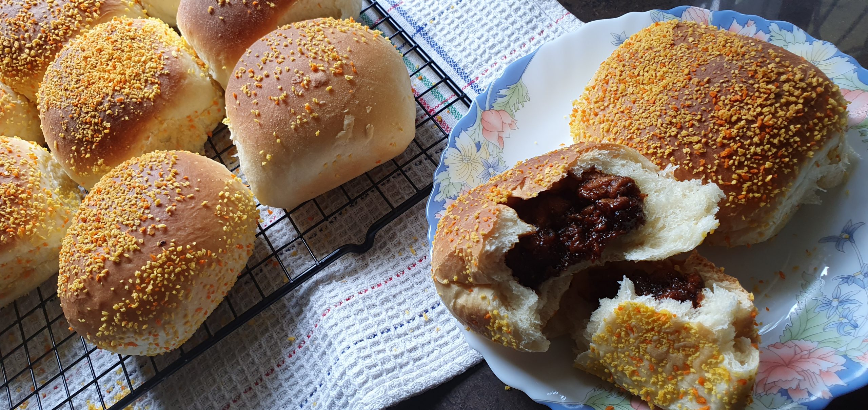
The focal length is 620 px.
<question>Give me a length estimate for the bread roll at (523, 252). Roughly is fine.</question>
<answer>0.09 meters</answer>
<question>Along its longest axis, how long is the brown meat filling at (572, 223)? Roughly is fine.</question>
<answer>0.05 meters</answer>
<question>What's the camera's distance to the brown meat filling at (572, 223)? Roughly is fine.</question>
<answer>0.19 meters</answer>
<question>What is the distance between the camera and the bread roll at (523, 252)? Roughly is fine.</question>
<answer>0.19 meters</answer>
